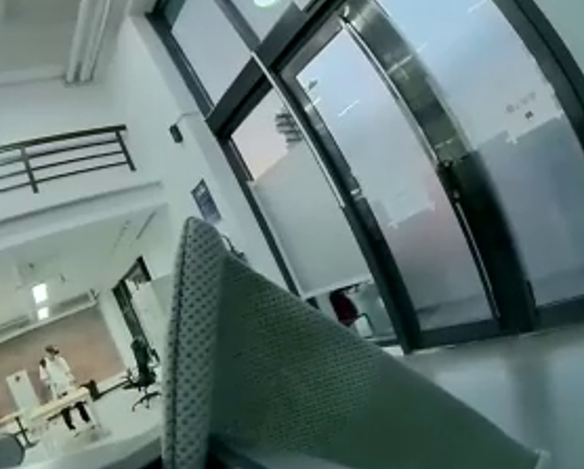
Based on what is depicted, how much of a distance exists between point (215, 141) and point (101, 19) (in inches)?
81.79

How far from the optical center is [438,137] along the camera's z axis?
6.303 ft

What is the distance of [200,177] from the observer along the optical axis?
294.9cm

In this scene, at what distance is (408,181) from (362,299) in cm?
102.9

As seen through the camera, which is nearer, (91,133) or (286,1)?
(286,1)

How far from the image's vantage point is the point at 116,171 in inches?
135.24

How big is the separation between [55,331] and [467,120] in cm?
757.4

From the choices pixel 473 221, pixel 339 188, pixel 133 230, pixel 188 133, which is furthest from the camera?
pixel 133 230

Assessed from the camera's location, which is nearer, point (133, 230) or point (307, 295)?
point (307, 295)

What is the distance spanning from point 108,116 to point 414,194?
3.72 meters

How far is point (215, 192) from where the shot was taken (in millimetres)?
2866

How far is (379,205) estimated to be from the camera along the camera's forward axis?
90.20 inches

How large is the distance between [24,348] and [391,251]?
278.20 inches

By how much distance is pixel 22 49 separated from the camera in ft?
9.71

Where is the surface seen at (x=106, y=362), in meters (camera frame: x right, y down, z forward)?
(-4.085, 2.888, 5.888)

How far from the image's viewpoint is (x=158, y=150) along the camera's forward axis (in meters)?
3.27

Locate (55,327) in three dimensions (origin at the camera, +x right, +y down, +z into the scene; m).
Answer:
(-5.082, 1.974, 5.420)

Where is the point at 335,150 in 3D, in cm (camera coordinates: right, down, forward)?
(32.4, -61.3, 238.6)

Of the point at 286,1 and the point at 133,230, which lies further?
the point at 133,230

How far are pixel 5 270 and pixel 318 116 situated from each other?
11.882ft

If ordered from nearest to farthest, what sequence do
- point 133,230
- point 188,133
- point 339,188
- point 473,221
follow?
point 473,221 < point 339,188 < point 188,133 < point 133,230

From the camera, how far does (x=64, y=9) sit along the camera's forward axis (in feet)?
10.56

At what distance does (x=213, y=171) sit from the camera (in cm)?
284.9
